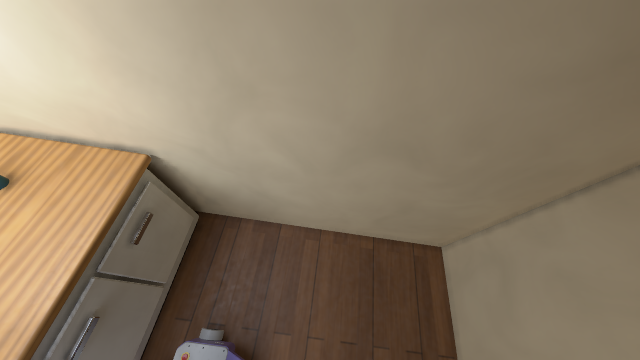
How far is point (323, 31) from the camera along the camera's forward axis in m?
0.58

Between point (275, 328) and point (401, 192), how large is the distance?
4.356ft

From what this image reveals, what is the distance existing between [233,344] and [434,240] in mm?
1691

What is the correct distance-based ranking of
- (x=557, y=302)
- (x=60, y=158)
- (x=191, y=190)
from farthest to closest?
(x=191, y=190), (x=60, y=158), (x=557, y=302)

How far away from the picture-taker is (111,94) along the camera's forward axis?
2.851 feet

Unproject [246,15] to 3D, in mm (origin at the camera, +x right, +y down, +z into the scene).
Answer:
(-186, -416, 567)

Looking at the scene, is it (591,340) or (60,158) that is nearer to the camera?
(591,340)

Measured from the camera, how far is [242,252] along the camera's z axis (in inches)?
73.39

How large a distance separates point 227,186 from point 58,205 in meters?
0.74

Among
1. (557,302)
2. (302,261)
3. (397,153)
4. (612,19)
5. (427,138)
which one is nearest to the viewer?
(612,19)

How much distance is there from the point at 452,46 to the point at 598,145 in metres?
0.71

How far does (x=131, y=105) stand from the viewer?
0.91 m

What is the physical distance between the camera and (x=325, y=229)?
2000 millimetres

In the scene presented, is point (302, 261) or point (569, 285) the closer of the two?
point (569, 285)

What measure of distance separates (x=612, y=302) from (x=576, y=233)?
0.28m

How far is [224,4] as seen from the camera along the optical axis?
1.809 ft

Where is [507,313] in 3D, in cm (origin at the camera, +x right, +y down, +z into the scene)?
(107.9, 76.9, 129.0)

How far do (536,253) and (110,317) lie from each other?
87.22 inches

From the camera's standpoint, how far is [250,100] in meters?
0.81

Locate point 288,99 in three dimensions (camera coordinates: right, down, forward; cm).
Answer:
(-11.0, -28.1, 78.3)

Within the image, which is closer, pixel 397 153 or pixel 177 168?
pixel 397 153

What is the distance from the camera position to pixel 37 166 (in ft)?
3.61

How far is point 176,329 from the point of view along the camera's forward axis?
62.11 inches
